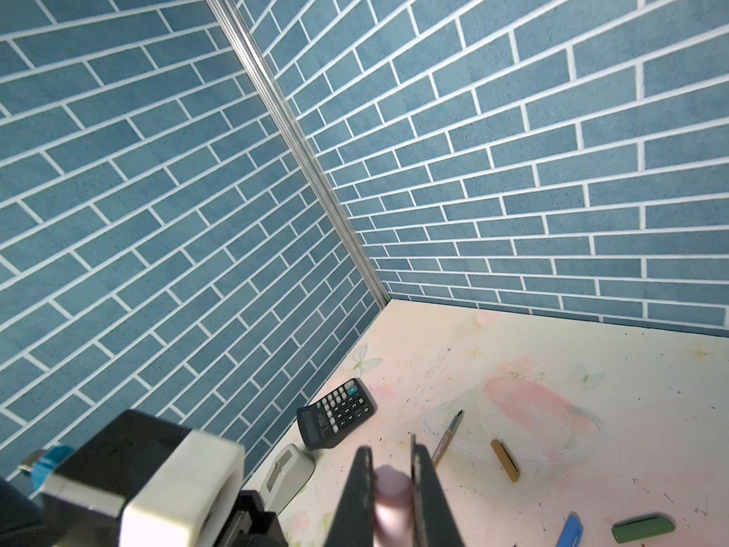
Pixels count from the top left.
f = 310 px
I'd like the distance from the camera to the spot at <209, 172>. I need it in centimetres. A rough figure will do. 65 cm.
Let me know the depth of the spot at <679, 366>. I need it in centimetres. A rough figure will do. Somewhere near 40 cm.
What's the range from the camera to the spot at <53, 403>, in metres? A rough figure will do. Roughly 0.51 m from the viewpoint.
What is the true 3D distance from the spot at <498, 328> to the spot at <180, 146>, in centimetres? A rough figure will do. Straight line: 71 cm.
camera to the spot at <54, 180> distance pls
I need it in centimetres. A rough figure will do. It's roughly 51 cm from the lens.
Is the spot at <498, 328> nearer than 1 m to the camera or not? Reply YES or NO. YES.
